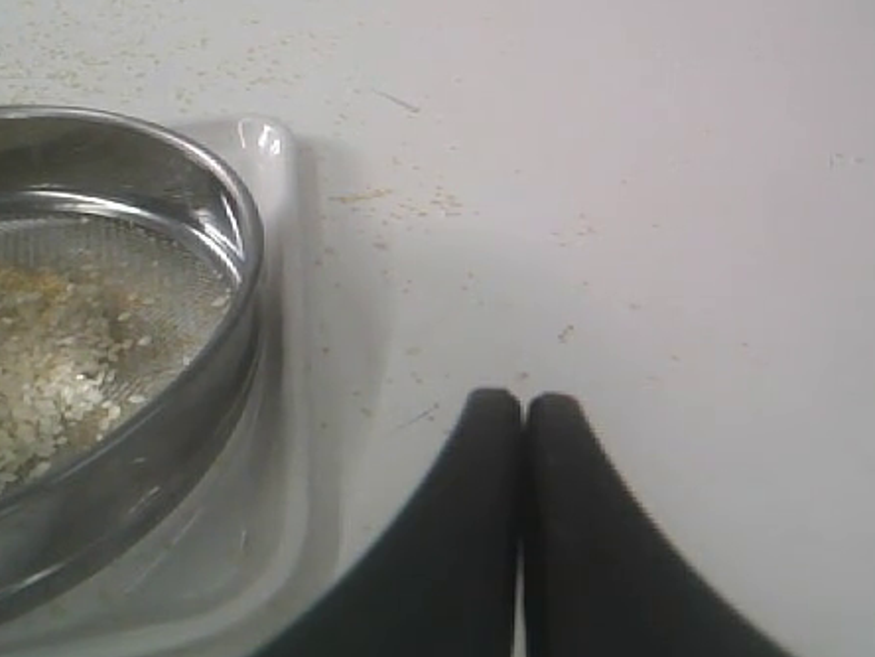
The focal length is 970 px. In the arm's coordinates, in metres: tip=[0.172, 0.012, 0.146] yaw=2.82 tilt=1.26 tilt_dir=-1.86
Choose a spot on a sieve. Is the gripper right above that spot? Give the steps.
Sieve: at (194, 429)
Going straight down, the gripper lands: below the picture
Gap right in the picture ≈ -0.105 m
Gap up in the picture ≈ 0.114 m
Picture right, in the arm's axes = (cos(yaw), sin(yaw)) = (cos(2.82), sin(2.82)) = (-0.949, 0.316)
Picture up, in the arm's axes = (-sin(yaw), cos(yaw)) = (-0.316, -0.949)
Move = gap right × picture right + gap up × picture up = -0.105 × (-0.949, 0.316) + 0.114 × (-0.316, -0.949) = (0.064, -0.141) m
Goal = tip + move = (0.172, 0.012) + (0.064, -0.141) = (0.236, -0.129) m
Distance to move = √(0.064² + (-0.141)²) = 0.155 m
Lined up (within 0.02 m)? 0.155 ≥ 0.02, so no
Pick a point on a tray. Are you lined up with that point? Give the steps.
Tray: at (280, 488)
Going straight down, the gripper lands: below the picture
Gap right in the picture ≈ -0.086 m
Gap up in the picture ≈ 0.114 m
Picture right, in the arm's axes = (cos(yaw), sin(yaw)) = (cos(2.82), sin(2.82)) = (-0.949, 0.316)
Picture up, in the arm's axes = (-sin(yaw), cos(yaw)) = (-0.316, -0.949)
Move = gap right × picture right + gap up × picture up = -0.086 × (-0.949, 0.316) + 0.114 × (-0.316, -0.949) = (0.046, -0.135) m
Goal = tip + move = (0.172, 0.012) + (0.046, -0.135) = (0.218, -0.123) m
Distance to move = √(0.046² + (-0.135)²) = 0.143 m
Lined up (within 0.02 m)? 0.143 ≥ 0.02, so no
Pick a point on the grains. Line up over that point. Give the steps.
Grains: at (14, 348)
Going straight down, the gripper lands: below the picture
Gap right in the picture ≈ -0.182 m
Gap up in the picture ≈ 0.160 m
Picture right, in the arm's axes = (cos(yaw), sin(yaw)) = (cos(2.82), sin(2.82)) = (-0.949, 0.316)
Picture up, in the arm's axes = (-sin(yaw), cos(yaw)) = (-0.316, -0.949)
Move = gap right × picture right + gap up × picture up = -0.182 × (-0.949, 0.316) + 0.160 × (-0.316, -0.949) = (0.122, -0.209) m
Goal = tip + move = (0.172, 0.012) + (0.122, -0.209) = (0.294, -0.197) m
Distance to move = √(0.122² + (-0.209)²) = 0.242 m
Already lined up (within 0.02 m)? 0.242 ≥ 0.02, so no
